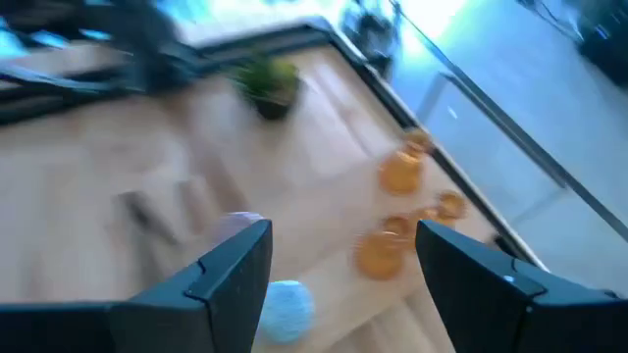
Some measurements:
camera to the spot at [450, 176] distance pls
In mm, please. Tell me briefly. Estimated at 496 mm.
What is the true 3D distance from the spot at [431, 205] to the spot at [217, 317] in mm? Tell me briefly. Just about 431 mm.
Is the spot at [217, 317] set back farther from the camera than the spot at [177, 213]? No
Which is farther from the spot the photo was taken from, the spot at [562, 121] or the spot at [431, 205]? Tell me briefly. The spot at [562, 121], by depth.
how far the spot at [547, 101] from the spot at [177, 213]
In mm, please. Tell me briefly. Approximately 2148 mm.
